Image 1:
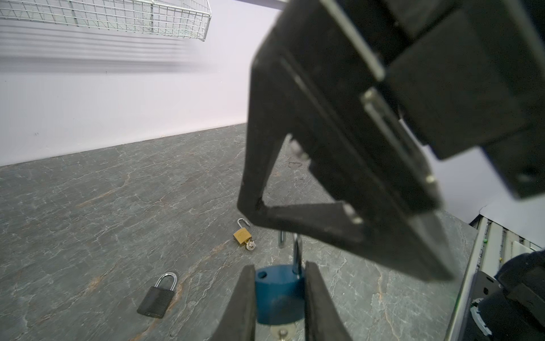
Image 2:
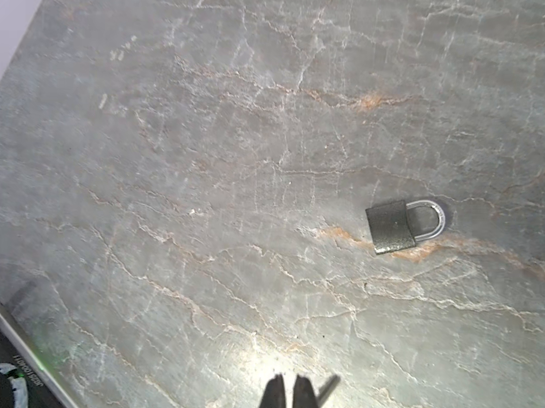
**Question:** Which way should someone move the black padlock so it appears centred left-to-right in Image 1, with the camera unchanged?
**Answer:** right

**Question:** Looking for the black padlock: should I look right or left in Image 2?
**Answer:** right

